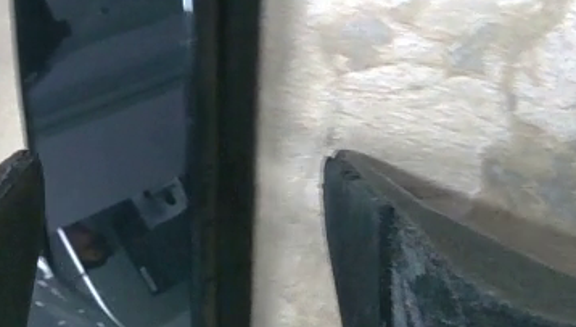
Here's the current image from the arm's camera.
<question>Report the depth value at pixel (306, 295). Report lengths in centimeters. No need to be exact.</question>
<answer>18 cm</answer>
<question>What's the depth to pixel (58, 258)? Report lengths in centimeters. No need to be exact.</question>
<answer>20 cm</answer>
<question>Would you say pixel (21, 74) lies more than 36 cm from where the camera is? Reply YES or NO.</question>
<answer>NO</answer>
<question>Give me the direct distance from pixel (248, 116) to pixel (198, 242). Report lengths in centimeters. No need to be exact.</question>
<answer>3 cm</answer>
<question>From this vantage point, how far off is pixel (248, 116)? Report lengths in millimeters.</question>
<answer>161 mm</answer>
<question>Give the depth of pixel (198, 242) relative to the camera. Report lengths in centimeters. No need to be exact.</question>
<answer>16 cm</answer>
